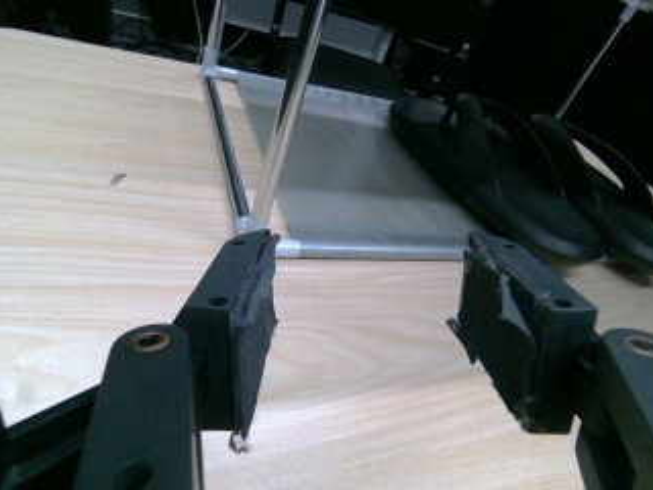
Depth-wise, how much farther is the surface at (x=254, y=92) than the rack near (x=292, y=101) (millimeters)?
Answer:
229
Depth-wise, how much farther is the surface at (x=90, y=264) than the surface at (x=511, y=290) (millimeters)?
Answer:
138
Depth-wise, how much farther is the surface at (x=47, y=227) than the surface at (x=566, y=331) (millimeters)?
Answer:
161
